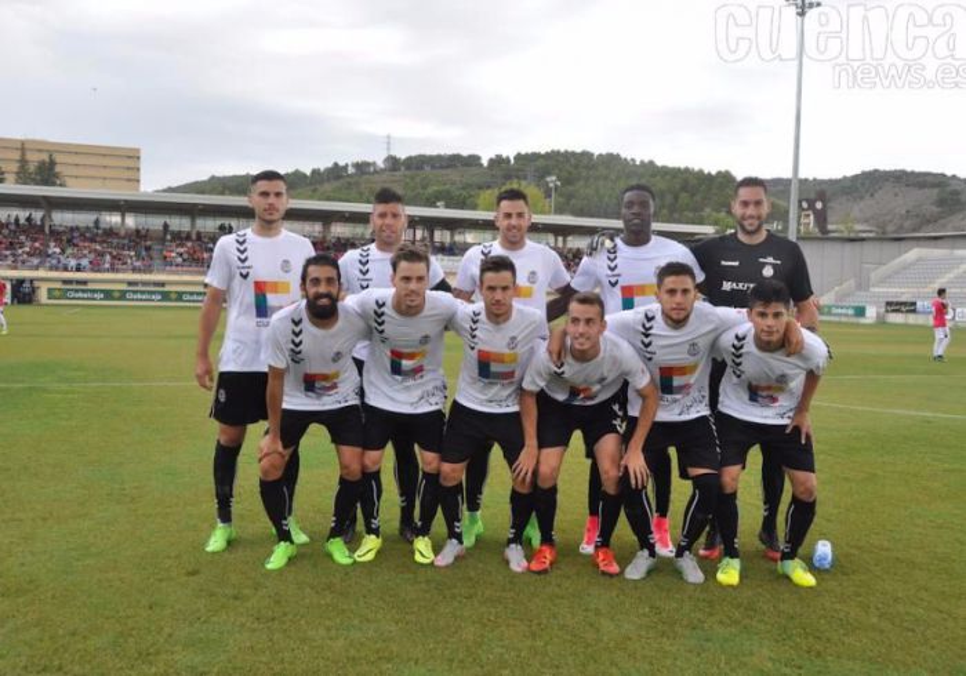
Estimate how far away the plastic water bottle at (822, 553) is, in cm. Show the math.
Opposite edges: (822, 539), (822, 570)
Physical size ~ 18.9 cm
Size in pixels = 570 - 539 = 31 px
Focal length ~ 760 px
Distance = focal length * physical size / size in pixels = 760 * 18.9 / 31 = 463.4 cm
